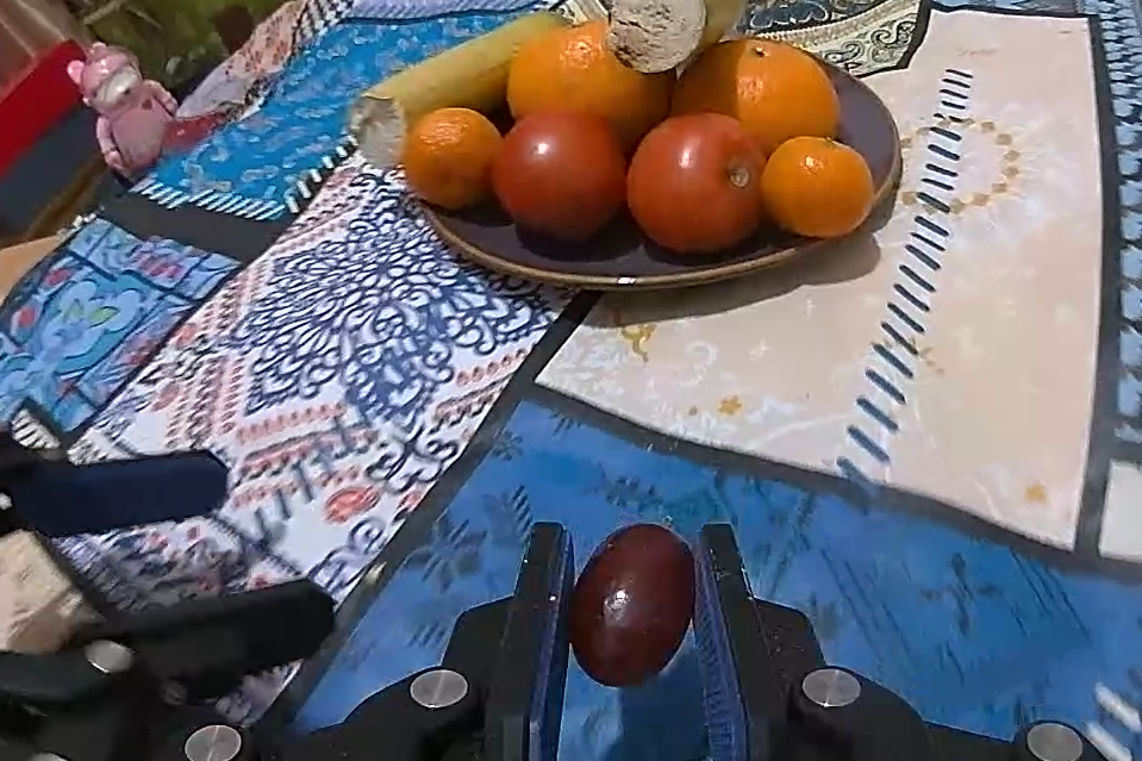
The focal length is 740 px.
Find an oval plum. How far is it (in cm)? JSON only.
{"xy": [634, 604], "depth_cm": 11.2}
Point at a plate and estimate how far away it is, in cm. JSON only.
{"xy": [646, 264], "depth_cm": 24.4}
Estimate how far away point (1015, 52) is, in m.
0.28
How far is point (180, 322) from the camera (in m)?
0.28
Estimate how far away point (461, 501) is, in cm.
20.1
